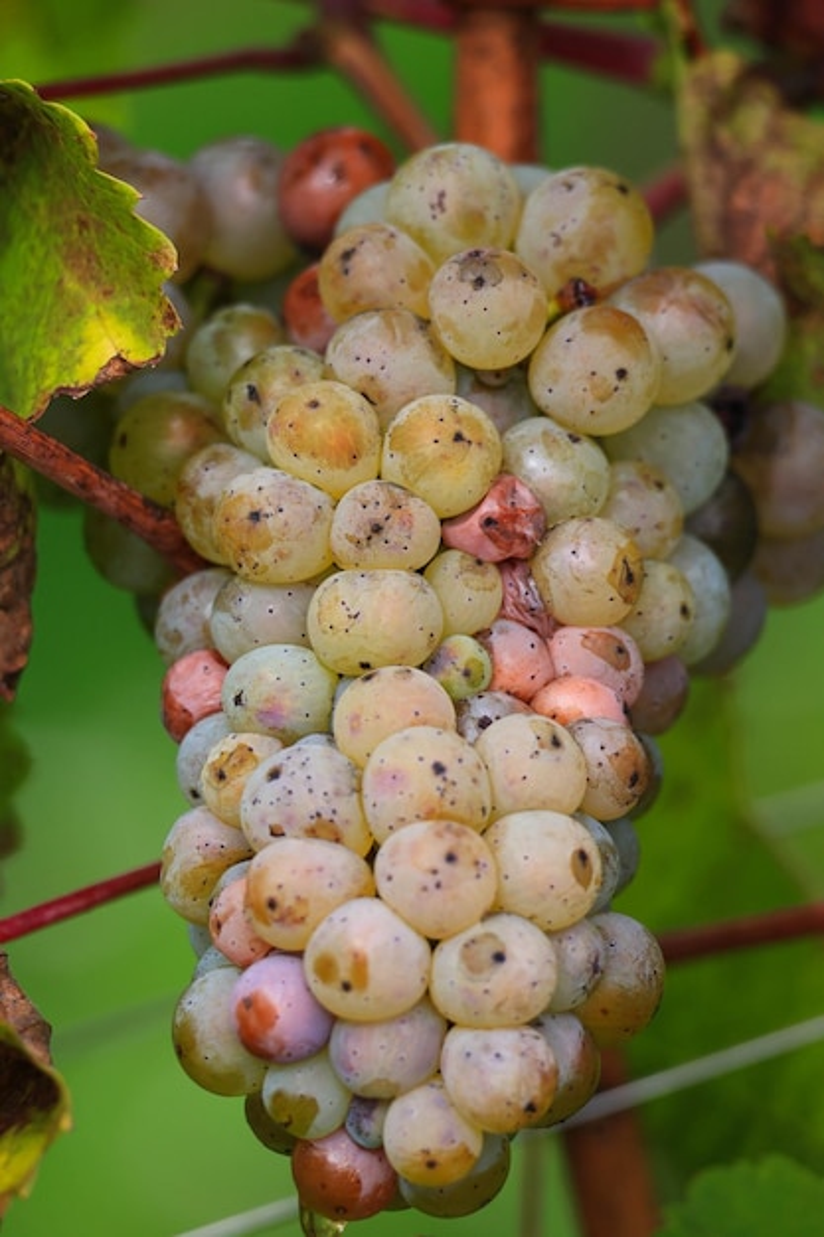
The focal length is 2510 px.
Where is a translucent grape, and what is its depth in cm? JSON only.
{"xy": [244, 206], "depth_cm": 30.9}
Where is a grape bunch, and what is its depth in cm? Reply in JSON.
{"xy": [441, 657], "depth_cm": 25.4}
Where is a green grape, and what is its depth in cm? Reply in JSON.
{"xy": [453, 198], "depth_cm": 27.8}
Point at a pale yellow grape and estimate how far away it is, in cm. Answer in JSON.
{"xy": [585, 230], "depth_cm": 28.0}
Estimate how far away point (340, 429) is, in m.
0.258
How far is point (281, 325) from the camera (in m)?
0.298
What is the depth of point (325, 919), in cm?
23.6
